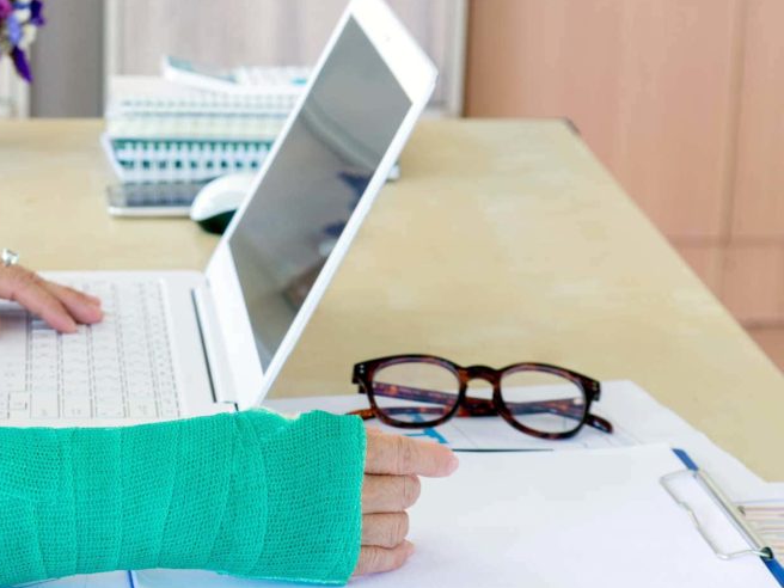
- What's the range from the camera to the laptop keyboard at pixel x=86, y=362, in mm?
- ~1345 millimeters
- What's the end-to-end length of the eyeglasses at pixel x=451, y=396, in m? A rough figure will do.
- ~0.14 meters
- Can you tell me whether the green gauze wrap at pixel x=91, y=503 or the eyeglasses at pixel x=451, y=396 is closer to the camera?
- the green gauze wrap
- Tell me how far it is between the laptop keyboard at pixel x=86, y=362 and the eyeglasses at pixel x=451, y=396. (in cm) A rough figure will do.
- ~21 centimeters
